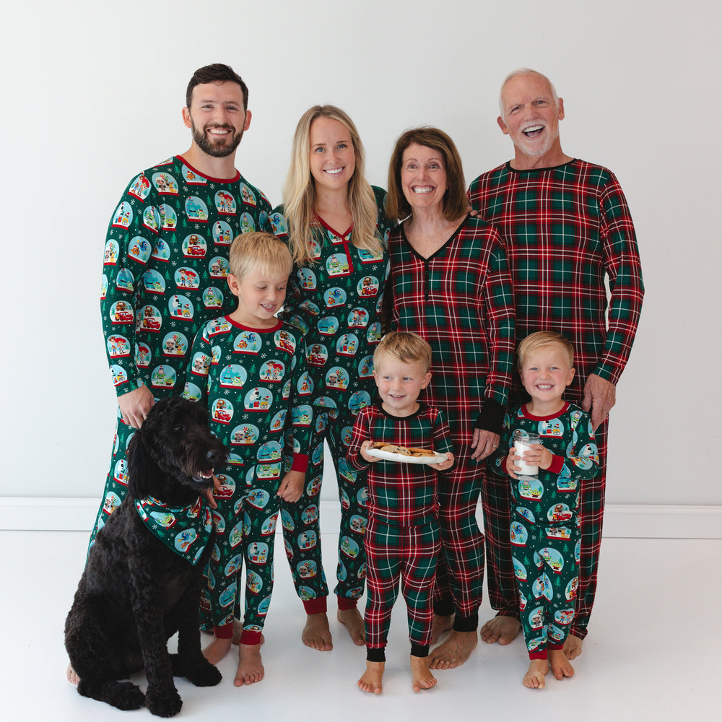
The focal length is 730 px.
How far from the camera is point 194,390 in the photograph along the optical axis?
242cm

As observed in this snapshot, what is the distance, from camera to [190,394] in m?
2.42

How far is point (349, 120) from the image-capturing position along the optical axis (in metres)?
2.58

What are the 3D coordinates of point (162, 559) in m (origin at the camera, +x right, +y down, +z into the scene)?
(-0.60, 0.60, 2.21)

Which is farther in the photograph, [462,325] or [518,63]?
[518,63]

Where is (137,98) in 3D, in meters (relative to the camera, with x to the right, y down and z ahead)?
(-1.08, -1.27, 3.53)

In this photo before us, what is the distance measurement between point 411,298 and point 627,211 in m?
0.84

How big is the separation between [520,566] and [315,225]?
1368mm

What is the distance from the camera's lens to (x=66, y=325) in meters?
3.69

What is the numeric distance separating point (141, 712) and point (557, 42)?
3296 mm

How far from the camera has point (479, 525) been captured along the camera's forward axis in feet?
13.4

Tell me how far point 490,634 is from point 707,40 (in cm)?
292

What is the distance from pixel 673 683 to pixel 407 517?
1.10 m

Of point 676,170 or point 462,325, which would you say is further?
point 676,170

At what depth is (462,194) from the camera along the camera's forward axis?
2.56 m

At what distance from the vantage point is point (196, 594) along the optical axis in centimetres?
235

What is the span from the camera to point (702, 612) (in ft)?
9.89

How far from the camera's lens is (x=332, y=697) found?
239 cm

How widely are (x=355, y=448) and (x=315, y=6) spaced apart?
2.23m

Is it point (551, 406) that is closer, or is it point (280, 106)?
point (551, 406)

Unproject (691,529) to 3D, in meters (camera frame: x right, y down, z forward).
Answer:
(1.73, 0.89, 3.84)
